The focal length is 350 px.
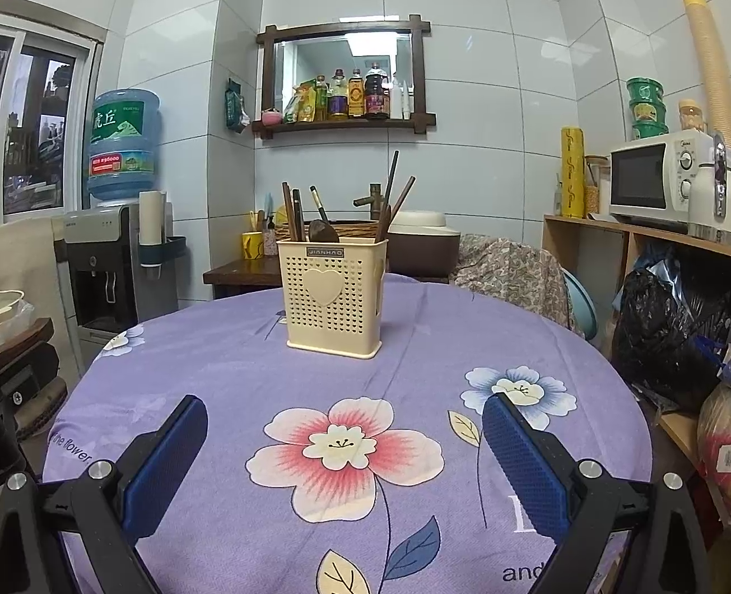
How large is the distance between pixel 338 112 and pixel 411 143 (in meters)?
0.325

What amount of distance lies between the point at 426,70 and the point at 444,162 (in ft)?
1.386

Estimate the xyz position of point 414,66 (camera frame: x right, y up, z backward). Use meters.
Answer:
(0.218, 0.961, -1.201)

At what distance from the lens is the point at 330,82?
124.2 cm

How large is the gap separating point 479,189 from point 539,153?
336 millimetres

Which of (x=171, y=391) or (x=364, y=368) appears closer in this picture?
(x=171, y=391)

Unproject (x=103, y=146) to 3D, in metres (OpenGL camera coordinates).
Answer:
(-0.829, 0.487, -0.787)

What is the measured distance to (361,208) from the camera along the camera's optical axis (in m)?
1.410

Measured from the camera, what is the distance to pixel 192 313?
2.004ft

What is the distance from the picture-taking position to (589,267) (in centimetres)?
124.2

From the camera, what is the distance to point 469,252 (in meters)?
1.089

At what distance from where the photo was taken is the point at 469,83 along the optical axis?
1223 mm

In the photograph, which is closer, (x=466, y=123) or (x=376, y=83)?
(x=376, y=83)

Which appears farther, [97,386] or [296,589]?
[97,386]

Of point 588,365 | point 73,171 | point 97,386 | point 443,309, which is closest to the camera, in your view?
point 97,386

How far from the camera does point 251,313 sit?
629mm

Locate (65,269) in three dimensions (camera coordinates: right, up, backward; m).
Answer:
(-1.038, 0.098, -0.858)

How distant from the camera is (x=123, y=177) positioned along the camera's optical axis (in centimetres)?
85.1

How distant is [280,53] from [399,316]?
1380 millimetres

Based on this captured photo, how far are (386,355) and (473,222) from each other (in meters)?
1.080

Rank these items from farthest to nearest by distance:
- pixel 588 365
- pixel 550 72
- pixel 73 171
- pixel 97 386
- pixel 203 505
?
pixel 550 72, pixel 73 171, pixel 588 365, pixel 97 386, pixel 203 505

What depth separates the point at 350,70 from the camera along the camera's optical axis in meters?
1.263

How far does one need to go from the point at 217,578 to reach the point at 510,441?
189 millimetres
